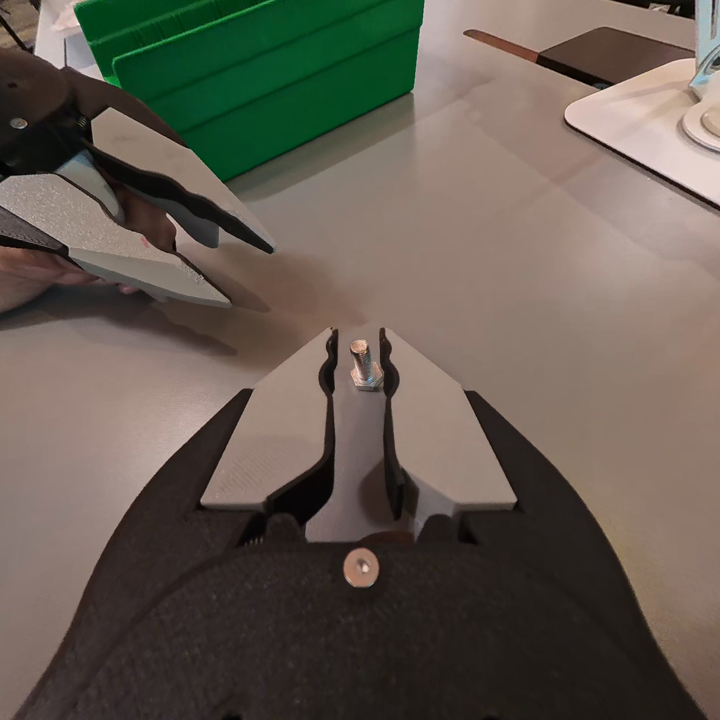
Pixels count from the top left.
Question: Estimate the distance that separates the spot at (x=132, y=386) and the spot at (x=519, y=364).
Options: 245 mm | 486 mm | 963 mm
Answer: 245 mm

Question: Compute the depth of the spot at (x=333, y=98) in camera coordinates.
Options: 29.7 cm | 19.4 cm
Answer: 29.7 cm

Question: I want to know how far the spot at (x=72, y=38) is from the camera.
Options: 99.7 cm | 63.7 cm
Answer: 63.7 cm

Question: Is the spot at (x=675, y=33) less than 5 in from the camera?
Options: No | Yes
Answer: No

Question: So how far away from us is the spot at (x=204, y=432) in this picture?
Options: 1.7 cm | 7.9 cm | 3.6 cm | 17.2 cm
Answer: 7.9 cm

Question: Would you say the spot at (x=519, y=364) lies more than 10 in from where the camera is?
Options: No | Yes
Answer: No

